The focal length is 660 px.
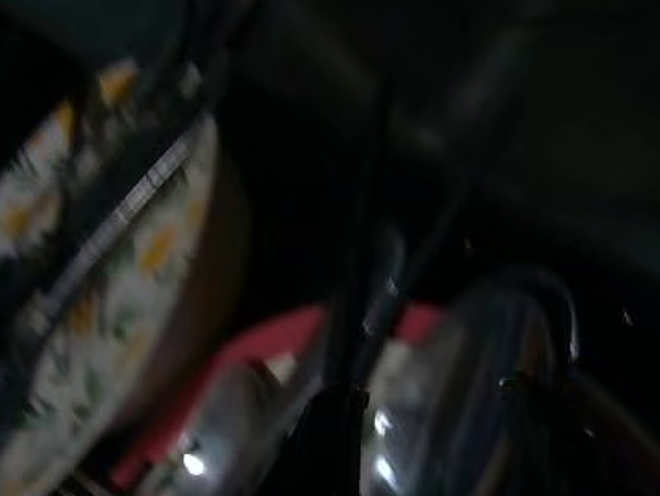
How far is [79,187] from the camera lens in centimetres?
26.2

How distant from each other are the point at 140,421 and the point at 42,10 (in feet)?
0.78

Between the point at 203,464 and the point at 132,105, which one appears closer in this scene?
the point at 203,464

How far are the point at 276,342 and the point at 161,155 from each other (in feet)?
0.27

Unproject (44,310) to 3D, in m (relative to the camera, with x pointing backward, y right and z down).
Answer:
(-0.249, -0.104, 0.023)

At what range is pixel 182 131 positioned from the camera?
0.23 m

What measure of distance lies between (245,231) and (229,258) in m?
0.02

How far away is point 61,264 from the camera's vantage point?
0.25 meters

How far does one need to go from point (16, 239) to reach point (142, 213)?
0.08 metres

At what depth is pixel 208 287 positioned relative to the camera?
22.5 cm

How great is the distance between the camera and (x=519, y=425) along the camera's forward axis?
3.63 inches

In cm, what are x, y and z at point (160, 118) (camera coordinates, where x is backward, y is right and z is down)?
(-24.2, -6.0, -4.6)

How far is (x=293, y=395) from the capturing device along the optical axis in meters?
0.17

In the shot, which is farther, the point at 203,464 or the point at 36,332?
the point at 36,332

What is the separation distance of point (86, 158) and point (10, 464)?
0.382ft

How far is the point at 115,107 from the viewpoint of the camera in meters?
0.27

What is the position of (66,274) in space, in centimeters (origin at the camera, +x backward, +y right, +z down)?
(-24.6, -9.5, 1.0)

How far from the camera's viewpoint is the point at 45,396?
0.770 ft

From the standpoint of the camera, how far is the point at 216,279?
9.05 inches
